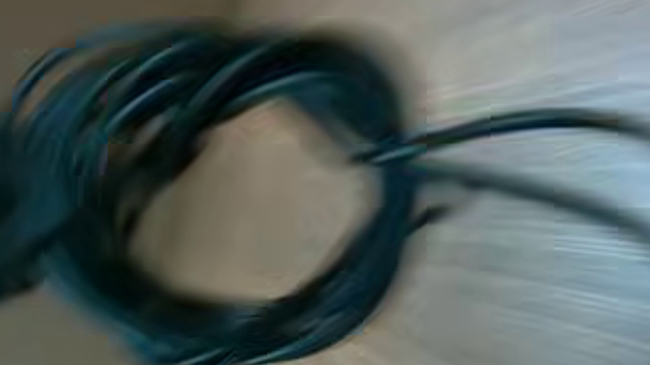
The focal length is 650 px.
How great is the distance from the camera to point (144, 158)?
6.22 inches

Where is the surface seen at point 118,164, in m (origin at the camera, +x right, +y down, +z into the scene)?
(-0.050, -0.004, 0.155)

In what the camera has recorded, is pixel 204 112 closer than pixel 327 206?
Yes

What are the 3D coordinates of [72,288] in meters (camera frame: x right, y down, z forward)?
(-0.063, 0.026, 0.155)

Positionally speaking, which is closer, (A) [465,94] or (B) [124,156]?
(B) [124,156]

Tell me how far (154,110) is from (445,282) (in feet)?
0.650

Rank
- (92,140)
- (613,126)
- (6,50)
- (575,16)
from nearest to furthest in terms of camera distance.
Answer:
1. (92,140)
2. (613,126)
3. (575,16)
4. (6,50)

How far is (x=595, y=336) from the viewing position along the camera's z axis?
0.228m

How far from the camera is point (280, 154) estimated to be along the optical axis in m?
0.583

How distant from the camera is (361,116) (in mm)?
159

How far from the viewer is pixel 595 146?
25.3 centimetres

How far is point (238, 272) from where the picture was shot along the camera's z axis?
24.01 inches

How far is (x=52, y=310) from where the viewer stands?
2.819 feet

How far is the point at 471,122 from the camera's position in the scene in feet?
1.085

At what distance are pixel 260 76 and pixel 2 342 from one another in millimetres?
834

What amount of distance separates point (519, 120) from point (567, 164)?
41 mm

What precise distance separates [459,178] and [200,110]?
196mm

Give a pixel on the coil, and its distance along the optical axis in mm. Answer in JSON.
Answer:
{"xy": [220, 188], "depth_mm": 746}
